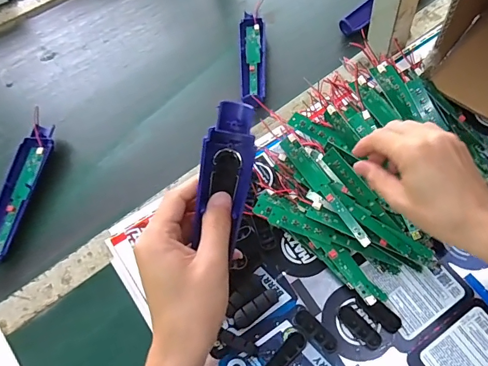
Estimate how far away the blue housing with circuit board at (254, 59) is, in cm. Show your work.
Edge pixels: (251, 13), (255, 107)
Actual size ~ 13.3 cm
Size in the image = sqrt((255 - 251)**2 + (107 - 13)**2) = 94 px
Focal length ~ 390 px
Depth = focal length * actual size / size in the image = 390 * 13.3 / 94 = 55.2 cm
